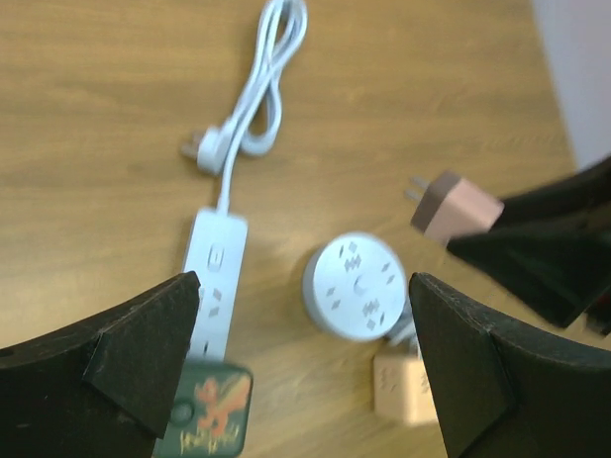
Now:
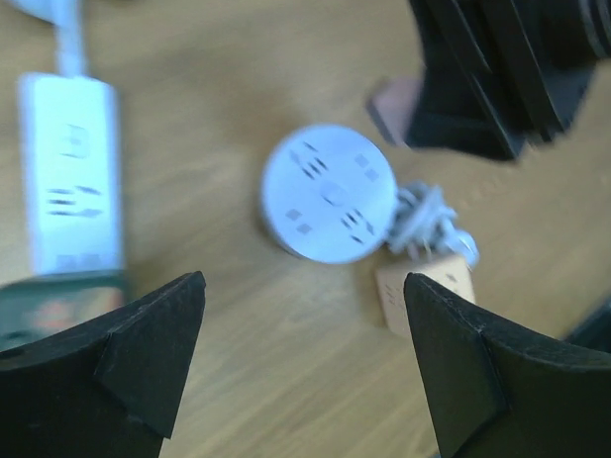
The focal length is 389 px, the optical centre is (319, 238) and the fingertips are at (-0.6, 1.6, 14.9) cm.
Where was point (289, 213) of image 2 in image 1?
[329, 290]
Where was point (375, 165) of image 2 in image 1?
[396, 273]
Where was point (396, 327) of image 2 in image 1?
[383, 411]
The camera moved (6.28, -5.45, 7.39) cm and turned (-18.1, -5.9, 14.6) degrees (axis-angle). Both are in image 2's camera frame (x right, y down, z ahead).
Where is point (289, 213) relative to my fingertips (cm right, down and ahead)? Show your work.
In image 1: (329, 290)
Lens distortion: small
With the camera's turn undone = (329, 290) rotated by (18.1, 5.9, -14.6) degrees = (367, 158)
Disparity in x = 367 - 289 = 78 px
Pixels from centre = 367 - 319 = 48 px
Depth = (focal length * move right - pixels from centre * move ahead) / disparity = (389 * 6.28 - 48 * 7.39) / 78 = (2442.92 - 354.72) / 78 = 2088.2 / 78 = 26.8 cm
Right of the camera = (x - centre x) * depth / focal length = (289 - 319) * 26.8 / 389 = -2.1 cm
Down from the camera = (y - centre y) * depth / focal length = (213 - 238) * 26.8 / 389 = -1.7 cm
Offset = (right, down, depth) - fingertips = (-2.1, -1.7, 26.8) - (-0.6, 1.6, 14.9) = (-1.5, -3.3, 11.9) cm
Would the fingertips close on that exact spot? no
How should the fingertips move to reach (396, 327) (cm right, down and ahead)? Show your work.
In image 1: (383, 411)
Lens distortion: small
With the camera's turn undone = (383, 411) rotated by (18.1, 5.9, -14.6) degrees = (443, 257)
Disparity in y = 257 - 327 = -70 px
Pixels from centre = 257 - 238 = 19 px
Depth = (focal length * move down - pixels from centre * move ahead) / disparity = (389 * (-5.45) - 19 * 7.39) / (-70) = (-2120.05 - 140.41) / (-70) = -2260.46 / (-70) = 32.3 cm
Right of the camera = (x - centre x) * depth / focal length = (396 - 319) * 32.3 / 389 = 6.4 cm
Down from the camera = (y - centre y) * depth / focal length = (327 - 238) * 32.3 / 389 = 7.4 cm
Offset = (right, down, depth) - fingertips = (6.4, 7.4, 32.3) - (-0.6, 1.6, 14.9) = (7.0, 5.8, 17.4) cm
Would the fingertips close on that exact spot? no
